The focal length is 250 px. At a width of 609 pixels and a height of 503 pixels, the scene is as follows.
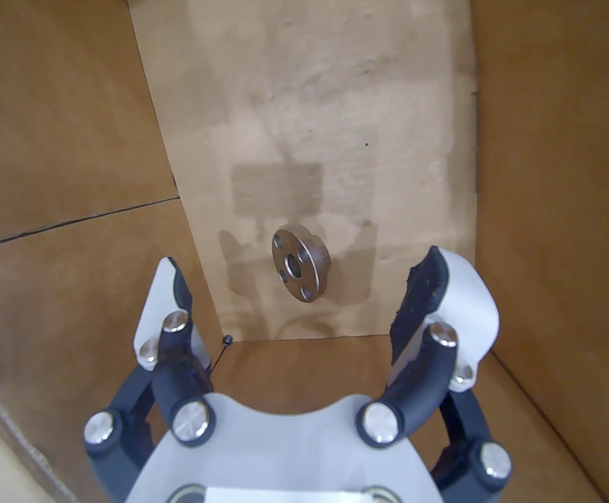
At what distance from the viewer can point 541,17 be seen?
0.308 ft

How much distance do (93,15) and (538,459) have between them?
336 mm

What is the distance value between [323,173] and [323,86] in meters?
0.056

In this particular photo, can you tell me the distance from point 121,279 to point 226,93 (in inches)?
5.40

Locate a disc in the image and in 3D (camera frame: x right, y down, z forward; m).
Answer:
(300,272), at (-0.004, 0.015, 0.176)

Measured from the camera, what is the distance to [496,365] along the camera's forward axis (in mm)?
163

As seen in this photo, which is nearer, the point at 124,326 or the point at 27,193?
the point at 27,193

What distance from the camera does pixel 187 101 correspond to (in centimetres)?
17.1

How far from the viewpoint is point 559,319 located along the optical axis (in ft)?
0.374

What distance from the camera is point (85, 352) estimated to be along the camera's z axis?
0.107 metres

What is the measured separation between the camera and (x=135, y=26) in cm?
15.7

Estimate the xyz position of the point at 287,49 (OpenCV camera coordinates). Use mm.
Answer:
(-11, -129, 154)

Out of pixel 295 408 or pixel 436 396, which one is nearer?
pixel 436 396

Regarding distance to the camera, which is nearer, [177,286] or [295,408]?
[177,286]

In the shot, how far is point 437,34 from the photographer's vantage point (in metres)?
0.143

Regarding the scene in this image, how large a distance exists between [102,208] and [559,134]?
22.2 cm

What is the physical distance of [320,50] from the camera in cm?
15.3

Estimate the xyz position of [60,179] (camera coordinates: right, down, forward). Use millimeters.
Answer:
(-112, -33, 106)
